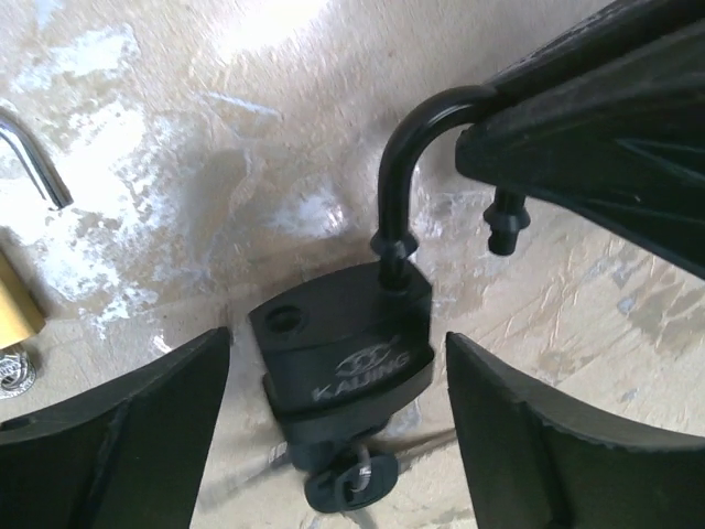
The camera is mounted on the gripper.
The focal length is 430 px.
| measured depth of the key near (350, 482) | 174 millimetres. |
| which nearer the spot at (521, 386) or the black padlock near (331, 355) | The spot at (521, 386). |
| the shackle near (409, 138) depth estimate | 100 millimetres. |
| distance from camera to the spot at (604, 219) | 97 millimetres. |
